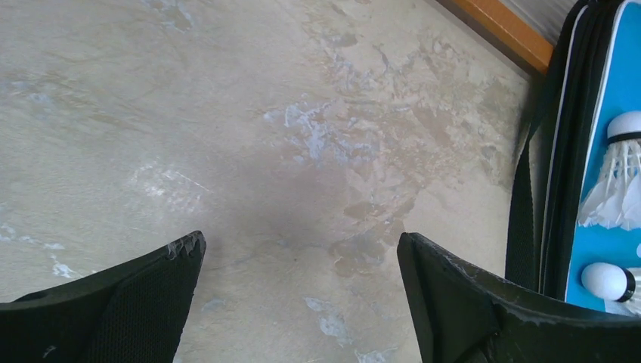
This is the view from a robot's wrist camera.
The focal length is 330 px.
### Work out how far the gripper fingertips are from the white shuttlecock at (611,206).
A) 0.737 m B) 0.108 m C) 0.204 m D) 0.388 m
C)

